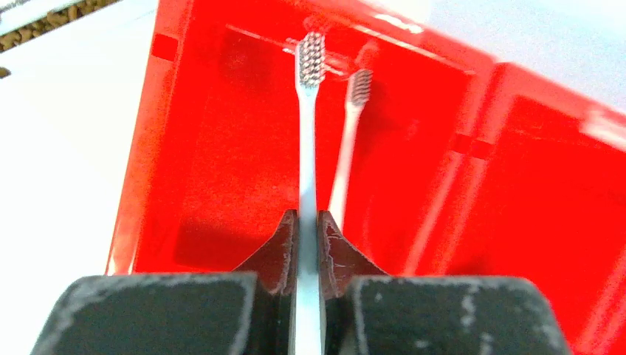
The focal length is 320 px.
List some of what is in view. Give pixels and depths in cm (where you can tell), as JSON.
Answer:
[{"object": "red bin", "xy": [221, 148], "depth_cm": 18.3}, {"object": "slim white toothbrush", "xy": [308, 140]}]

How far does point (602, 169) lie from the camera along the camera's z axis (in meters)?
0.178

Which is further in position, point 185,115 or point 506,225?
point 506,225

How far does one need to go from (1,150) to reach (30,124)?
0.020 metres

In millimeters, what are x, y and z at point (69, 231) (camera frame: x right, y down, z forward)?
(-141, 30, 180)

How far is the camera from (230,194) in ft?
0.626

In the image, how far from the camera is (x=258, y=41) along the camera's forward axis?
6.83 inches

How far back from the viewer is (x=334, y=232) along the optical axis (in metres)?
0.109

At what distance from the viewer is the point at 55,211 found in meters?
0.176

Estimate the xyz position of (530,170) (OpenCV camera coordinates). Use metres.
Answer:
(0.150, -0.005, 0.219)

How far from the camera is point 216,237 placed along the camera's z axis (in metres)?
0.195

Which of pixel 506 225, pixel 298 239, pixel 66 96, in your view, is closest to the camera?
pixel 298 239

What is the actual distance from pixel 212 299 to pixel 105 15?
230 millimetres

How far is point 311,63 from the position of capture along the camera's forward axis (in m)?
0.138

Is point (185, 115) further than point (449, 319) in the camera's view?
Yes

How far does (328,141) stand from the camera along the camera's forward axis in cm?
19.3

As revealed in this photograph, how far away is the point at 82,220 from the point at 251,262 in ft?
0.490
